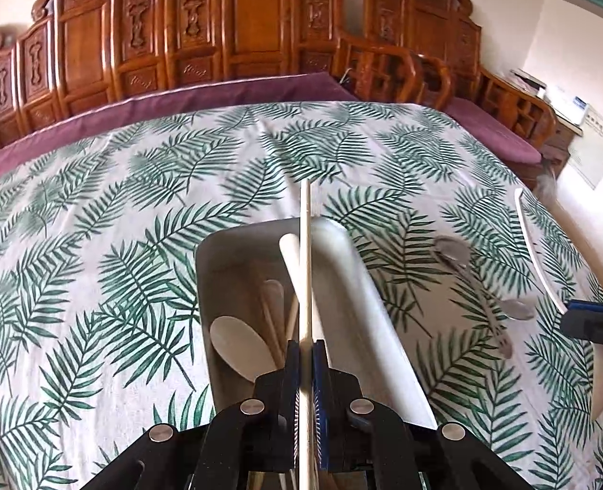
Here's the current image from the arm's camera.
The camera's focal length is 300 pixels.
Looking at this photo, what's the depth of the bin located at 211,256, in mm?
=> The camera is 226 millimetres from the bin located at 211,256.
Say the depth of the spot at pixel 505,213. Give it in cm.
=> About 38.5 centimetres.
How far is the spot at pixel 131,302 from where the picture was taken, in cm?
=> I'd estimate 23.5 centimetres.
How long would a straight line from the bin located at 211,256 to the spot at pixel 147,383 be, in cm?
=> approx 11.5 centimetres
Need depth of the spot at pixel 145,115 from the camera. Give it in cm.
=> The camera is 76.2 centimetres from the spot at pixel 145,115.
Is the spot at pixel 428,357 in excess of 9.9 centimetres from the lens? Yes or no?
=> yes
